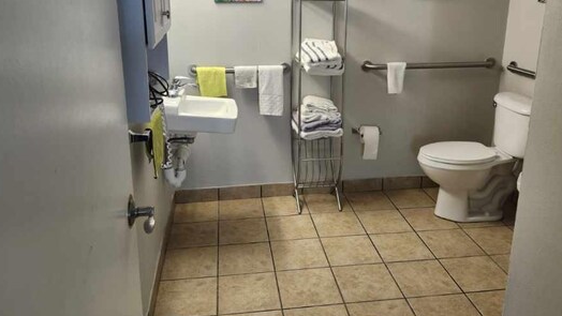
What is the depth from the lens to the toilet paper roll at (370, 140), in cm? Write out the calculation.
Edge pixels: (369, 125), (369, 160)
Real span across the view: about 23.4 cm
Span in pixels = 160 - 125 = 35 px
Focal length: about 470 px
Distance = focal length * real span / span in pixels = 470 * 23.4 / 35 = 314.2 cm
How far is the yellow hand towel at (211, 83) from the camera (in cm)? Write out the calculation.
Edge pixels: (196, 81), (226, 81)
Real span across the view: about 18.7 cm
Span in pixels = 226 - 196 = 30 px
Distance = focal length * real span / span in pixels = 470 * 18.7 / 30 = 293.0 cm
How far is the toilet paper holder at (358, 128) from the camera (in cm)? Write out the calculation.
Edge pixels: (351, 130), (382, 130)
Real span across the view: about 21.3 cm
Span in pixels = 382 - 351 = 31 px
Distance = focal length * real span / span in pixels = 470 * 21.3 / 31 = 322.9 cm
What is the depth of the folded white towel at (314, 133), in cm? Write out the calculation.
Edge pixels: (291, 127), (342, 135)
Real span across the view: about 32.3 cm
Span in pixels = sqrt((342 - 291)^2 + (135 - 127)^2) = 52 px
Distance = focal length * real span / span in pixels = 470 * 32.3 / 52 = 291.9 cm
